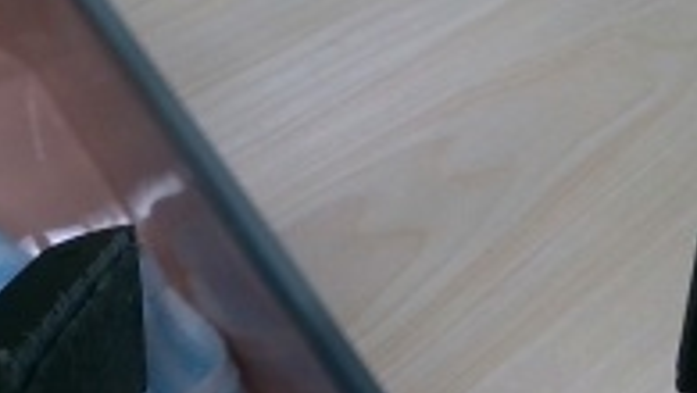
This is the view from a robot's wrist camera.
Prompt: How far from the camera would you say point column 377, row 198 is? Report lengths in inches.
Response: 10.3 in

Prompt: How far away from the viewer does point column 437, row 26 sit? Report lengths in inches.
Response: 11.4 in

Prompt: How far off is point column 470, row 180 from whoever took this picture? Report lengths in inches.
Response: 10.6 in

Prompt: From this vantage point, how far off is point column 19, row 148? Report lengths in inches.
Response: 9.6 in

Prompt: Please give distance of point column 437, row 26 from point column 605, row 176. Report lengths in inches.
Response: 3.2 in

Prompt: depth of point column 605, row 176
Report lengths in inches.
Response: 11.0 in

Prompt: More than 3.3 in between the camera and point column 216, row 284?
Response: Yes

